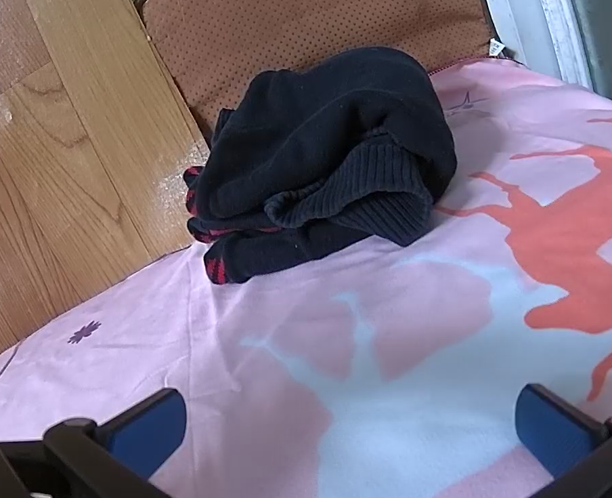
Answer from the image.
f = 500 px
<question>Depth estimate for the spot at pixel <101, 14>, please. [cm] Roughly is fine.</question>
<answer>Around 39 centimeters.</answer>
<question>How far into the scene is the spot at pixel <51, 101>, counting from the camera in cm? Roughly is fine.</question>
<answer>Approximately 40 centimeters.</answer>
<question>Which is nearer to the camera, would you say: the spot at pixel <46, 27> or the spot at pixel <565, 6>?</question>
<answer>That would be the spot at pixel <46, 27>.</answer>
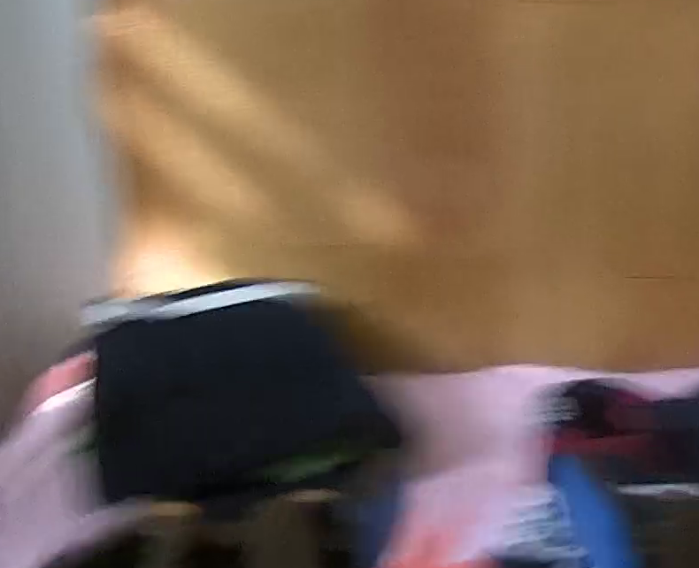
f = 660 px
<question>Depth estimate for the spot at pixel <490, 213>, please. [cm] Roughly is fine.</question>
<answer>Around 50 centimeters.</answer>
<question>How far into the scene is the spot at pixel <696, 348>, counting from the camera in cm? Roughly is fine.</question>
<answer>Approximately 50 centimeters.</answer>
<question>Which is nearer to the camera, would you say: the spot at pixel <616, 58> or the spot at pixel <14, 495>?</question>
<answer>That would be the spot at pixel <14, 495>.</answer>
